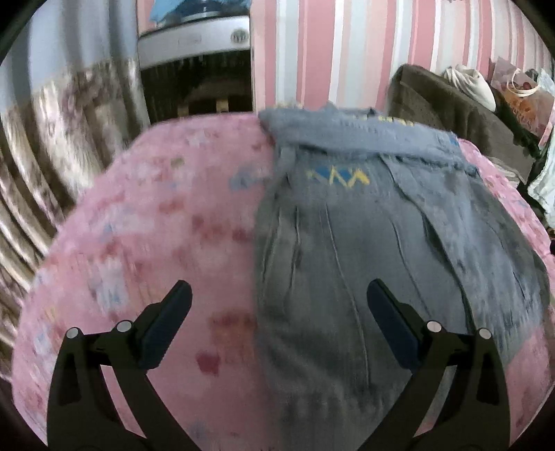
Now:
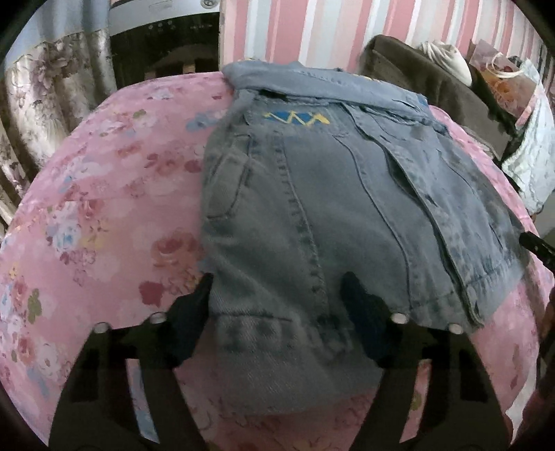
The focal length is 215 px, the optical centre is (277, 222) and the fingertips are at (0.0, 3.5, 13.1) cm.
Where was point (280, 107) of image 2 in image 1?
[321, 164]
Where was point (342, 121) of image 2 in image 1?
[381, 179]
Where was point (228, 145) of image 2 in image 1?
[276, 216]
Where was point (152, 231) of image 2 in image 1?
[206, 305]
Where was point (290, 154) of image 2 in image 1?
[335, 225]
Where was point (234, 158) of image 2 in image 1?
[283, 231]
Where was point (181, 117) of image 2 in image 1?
[222, 171]
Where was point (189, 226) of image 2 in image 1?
[242, 304]
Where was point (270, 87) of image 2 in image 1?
[311, 142]
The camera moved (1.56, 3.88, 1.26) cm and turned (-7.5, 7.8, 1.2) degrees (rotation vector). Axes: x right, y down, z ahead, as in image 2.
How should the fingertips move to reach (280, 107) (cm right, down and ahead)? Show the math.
Same point in image 1: (321, 164)
Lens distortion: too large to triangulate
Depth by eye ≈ 26.6 cm
Right of the camera ≈ 0.5 cm
Down from the camera ≈ -15.8 cm
Offset = (right, down, depth) - fingertips = (0.5, -15.8, 26.6) - (0.0, 3.5, 13.1) = (0.5, -19.3, 13.5) cm
Between the fingers? no
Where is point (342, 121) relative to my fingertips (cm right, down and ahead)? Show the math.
Same point in image 1: (381, 179)
Lens distortion: too large to triangulate
Depth by eye ≈ 26.0 cm
Right of the camera ≈ 8.9 cm
Down from the camera ≈ -13.7 cm
Offset = (right, down, depth) - fingertips = (8.9, -13.7, 26.0) - (0.0, 3.5, 13.1) = (8.9, -17.2, 12.9) cm
Between the fingers? no
